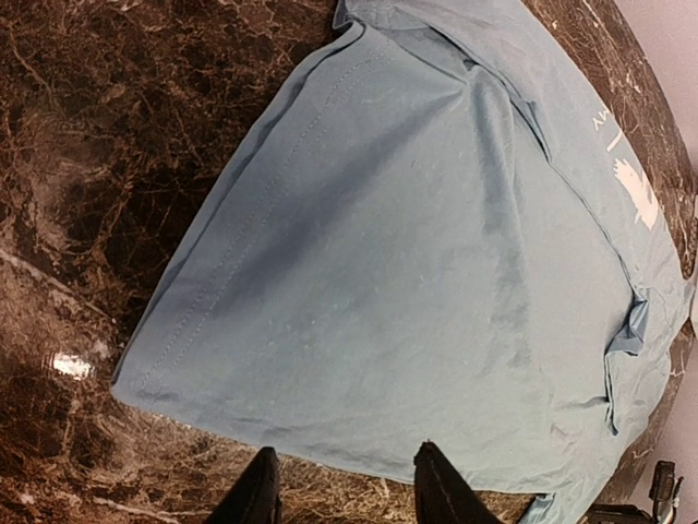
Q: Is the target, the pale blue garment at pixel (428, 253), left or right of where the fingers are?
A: Right
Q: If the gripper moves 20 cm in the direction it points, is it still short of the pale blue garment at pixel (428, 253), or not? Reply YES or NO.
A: NO
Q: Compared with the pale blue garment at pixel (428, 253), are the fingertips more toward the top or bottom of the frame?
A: Bottom
